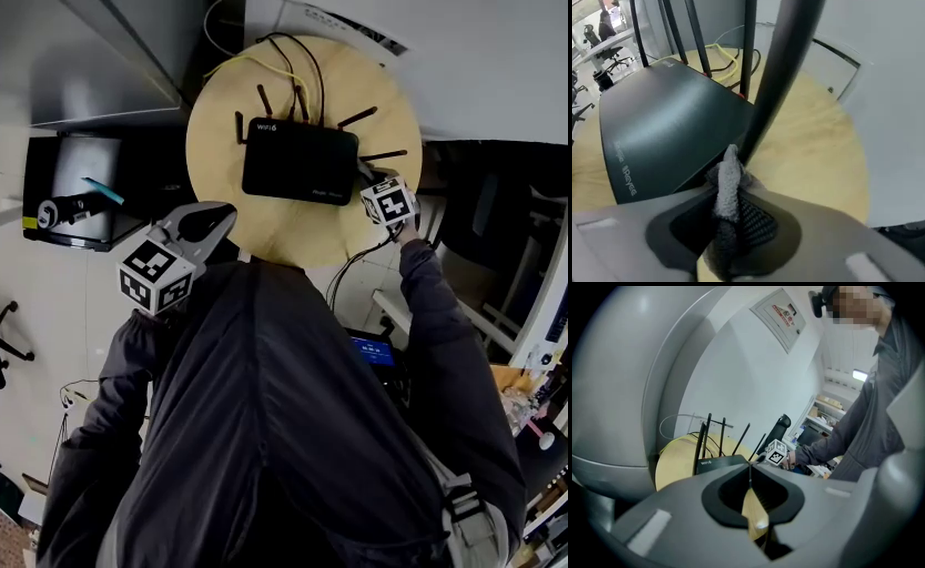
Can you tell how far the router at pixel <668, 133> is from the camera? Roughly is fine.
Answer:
It's roughly 0.11 meters from the lens.
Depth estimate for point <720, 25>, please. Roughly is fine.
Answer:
About 0.38 meters.
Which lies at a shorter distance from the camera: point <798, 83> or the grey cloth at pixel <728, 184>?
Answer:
The grey cloth at pixel <728, 184> is the nearer one.
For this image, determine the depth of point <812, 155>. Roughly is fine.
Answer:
Maybe 0.17 meters.
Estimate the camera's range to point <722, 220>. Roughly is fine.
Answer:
The depth is 0.09 meters.
